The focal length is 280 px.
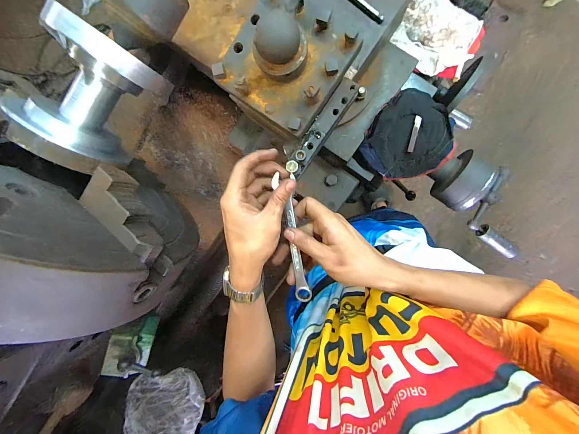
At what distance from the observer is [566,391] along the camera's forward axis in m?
0.212

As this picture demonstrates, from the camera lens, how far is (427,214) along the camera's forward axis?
4.589ft

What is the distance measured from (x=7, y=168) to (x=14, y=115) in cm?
6.9

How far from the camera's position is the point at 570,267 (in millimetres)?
1309

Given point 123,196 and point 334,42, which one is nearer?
point 334,42

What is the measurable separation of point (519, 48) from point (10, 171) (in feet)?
5.873

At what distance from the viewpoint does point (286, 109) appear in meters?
0.345

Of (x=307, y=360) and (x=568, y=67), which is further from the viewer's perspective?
(x=568, y=67)

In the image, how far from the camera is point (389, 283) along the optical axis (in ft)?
1.023

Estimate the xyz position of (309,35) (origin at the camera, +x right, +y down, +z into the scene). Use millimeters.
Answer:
(25, -217, 330)

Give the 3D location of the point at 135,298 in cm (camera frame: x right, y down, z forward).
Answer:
(-20.6, 10.9, 36.9)

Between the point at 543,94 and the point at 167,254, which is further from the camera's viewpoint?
the point at 543,94

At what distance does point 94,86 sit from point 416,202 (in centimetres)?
138.2

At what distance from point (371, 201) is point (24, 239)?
122.7 centimetres

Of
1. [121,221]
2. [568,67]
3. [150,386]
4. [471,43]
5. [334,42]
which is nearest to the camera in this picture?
[334,42]

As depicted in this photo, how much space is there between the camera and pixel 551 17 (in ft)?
3.923

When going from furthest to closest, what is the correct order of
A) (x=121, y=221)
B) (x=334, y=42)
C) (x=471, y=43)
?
(x=471, y=43) > (x=121, y=221) > (x=334, y=42)

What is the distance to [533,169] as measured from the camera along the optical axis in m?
1.289

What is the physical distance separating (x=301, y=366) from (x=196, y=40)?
0.586m

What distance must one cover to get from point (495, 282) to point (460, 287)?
6.0 cm

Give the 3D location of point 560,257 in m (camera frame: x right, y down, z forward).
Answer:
(1.284, 0.193, 1.303)

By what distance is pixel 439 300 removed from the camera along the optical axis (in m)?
0.317

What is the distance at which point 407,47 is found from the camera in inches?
20.57
